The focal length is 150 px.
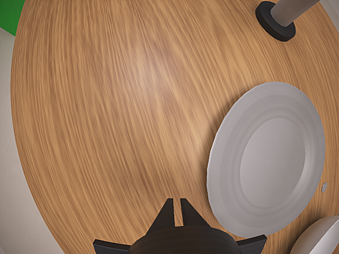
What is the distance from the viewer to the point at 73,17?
0.192 meters

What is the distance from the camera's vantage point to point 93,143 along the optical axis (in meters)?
0.191

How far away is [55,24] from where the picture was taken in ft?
0.628

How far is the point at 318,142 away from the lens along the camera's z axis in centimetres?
18.6

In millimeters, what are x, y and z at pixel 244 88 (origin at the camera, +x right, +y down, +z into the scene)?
(106, -55, 197)

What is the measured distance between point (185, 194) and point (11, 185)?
2.297m

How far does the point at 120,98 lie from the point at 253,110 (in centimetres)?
17.7

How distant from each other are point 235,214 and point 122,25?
329 millimetres

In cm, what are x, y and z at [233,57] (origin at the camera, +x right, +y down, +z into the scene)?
(9.5, -10.2, 19.7)

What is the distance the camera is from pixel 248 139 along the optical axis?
192 millimetres

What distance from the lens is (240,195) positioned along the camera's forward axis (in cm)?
18.9

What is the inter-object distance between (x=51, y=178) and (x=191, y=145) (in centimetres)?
22.8

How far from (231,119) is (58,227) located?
13.43 inches

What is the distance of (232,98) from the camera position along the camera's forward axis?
196mm

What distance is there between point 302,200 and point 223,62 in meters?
0.283

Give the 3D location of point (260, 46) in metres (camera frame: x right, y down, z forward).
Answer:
(0.150, -0.134, 0.199)

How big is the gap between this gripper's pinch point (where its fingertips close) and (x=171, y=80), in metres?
0.147

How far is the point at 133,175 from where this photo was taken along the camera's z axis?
192 millimetres

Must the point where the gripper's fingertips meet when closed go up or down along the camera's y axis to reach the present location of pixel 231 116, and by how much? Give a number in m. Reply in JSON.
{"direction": "up", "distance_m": 0.095}

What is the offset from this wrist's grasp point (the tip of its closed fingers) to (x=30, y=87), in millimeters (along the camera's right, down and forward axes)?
(-257, -152, 28)

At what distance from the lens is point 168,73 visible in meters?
0.195
